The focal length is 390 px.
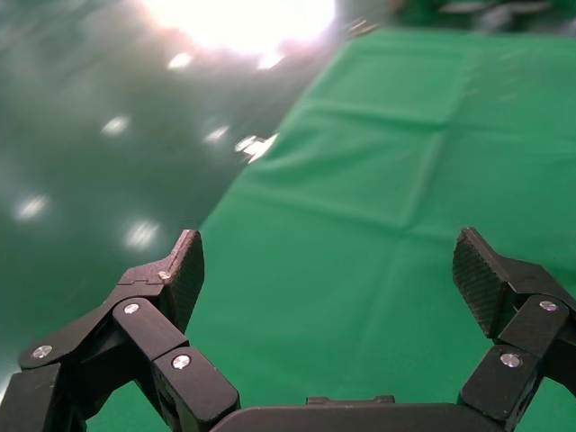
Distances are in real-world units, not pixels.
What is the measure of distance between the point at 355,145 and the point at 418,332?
1.181 feet

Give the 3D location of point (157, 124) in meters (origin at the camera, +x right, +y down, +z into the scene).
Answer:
(-0.271, -0.191, 0.829)

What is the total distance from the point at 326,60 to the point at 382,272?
0.558 metres

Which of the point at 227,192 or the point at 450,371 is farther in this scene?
the point at 227,192

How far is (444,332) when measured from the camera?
0.493 metres

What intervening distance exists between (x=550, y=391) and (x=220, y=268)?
450 millimetres

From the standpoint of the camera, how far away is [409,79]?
81.8cm

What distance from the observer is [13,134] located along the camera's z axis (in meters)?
0.868

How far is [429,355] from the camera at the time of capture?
0.479 m

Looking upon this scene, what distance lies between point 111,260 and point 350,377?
1.337 feet

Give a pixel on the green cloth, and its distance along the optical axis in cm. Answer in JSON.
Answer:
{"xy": [424, 217], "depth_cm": 60.1}

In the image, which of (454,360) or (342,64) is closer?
(454,360)

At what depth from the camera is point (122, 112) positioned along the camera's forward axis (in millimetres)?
871

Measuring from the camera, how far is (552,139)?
64.6 cm

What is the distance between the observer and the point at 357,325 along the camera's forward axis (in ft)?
1.686

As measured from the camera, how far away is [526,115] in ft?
2.274

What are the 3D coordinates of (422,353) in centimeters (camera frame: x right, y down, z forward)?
(16.9, 17.2, 48.2)

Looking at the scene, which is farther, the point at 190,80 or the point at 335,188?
the point at 190,80
